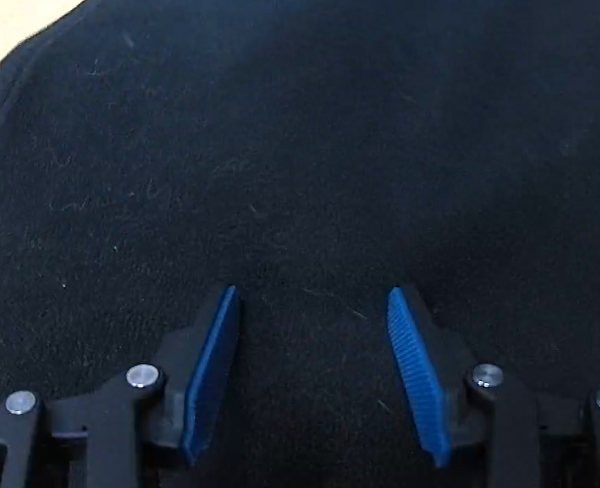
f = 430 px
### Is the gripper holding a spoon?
No, there is no spoon in the gripper.

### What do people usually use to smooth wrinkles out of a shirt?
An iron

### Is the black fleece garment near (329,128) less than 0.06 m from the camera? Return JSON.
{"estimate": false}

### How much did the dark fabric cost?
Can't tell from the photo

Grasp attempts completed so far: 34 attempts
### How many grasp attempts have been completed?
34 grasp attempts have been completed.

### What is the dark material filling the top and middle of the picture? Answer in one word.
Fabric

